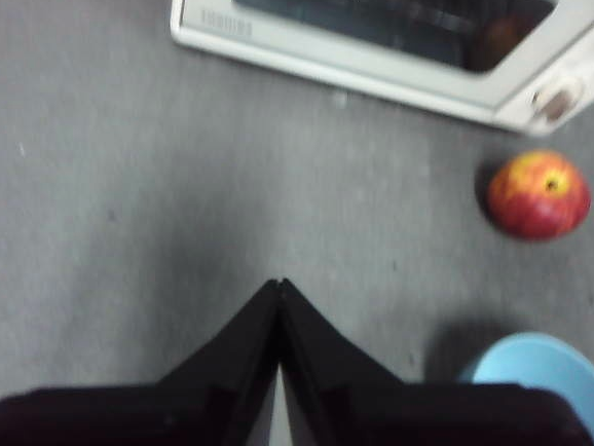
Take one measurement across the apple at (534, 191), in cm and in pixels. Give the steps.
Physical size ≈ 7.4 cm
Opposite edges: (519, 156), (554, 237)
Size in pixels = √((554 - 519)² + (237 - 156)²) = 88 px
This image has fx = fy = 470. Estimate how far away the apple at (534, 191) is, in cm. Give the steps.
Distance = focal length · physical size / size in pixels = 470 · 7.4 / 88 = 39.5 cm
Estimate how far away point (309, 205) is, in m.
0.377
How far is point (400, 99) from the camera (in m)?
0.427
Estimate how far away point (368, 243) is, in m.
0.377
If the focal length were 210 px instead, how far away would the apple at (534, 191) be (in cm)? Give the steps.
Distance = focal length · physical size / size in pixels = 210 · 7.4 / 88 = 17.7 cm
